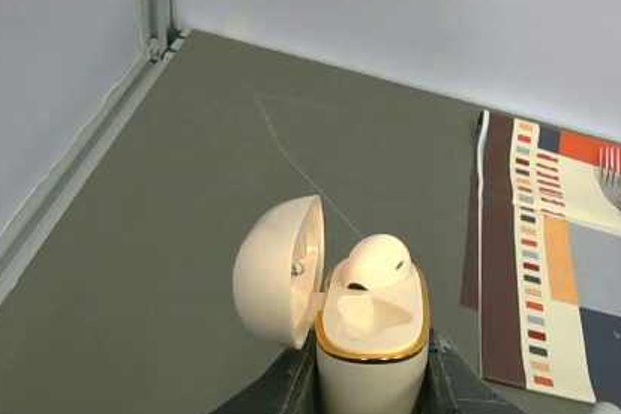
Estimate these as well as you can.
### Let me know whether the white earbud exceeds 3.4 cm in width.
Nope.

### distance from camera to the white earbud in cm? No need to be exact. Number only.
13

